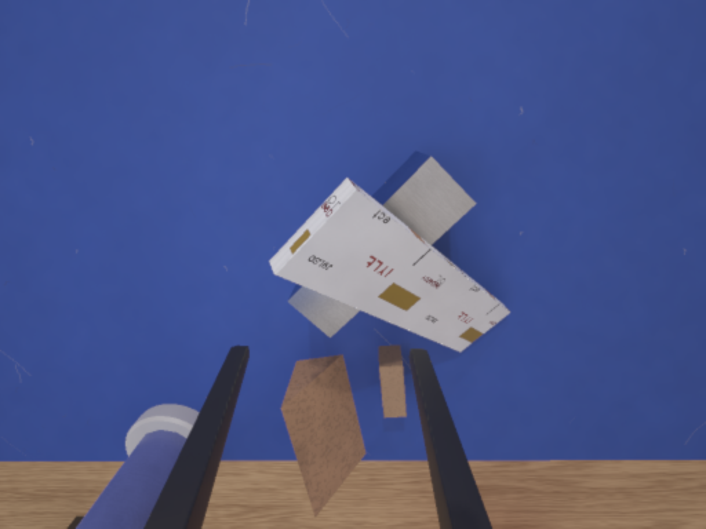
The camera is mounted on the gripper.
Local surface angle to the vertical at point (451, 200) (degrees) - 90°
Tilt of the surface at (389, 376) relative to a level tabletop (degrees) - 0°
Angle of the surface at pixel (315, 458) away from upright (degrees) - 35°
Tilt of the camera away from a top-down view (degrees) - 20°
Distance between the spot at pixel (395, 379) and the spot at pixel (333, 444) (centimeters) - 9.2 cm
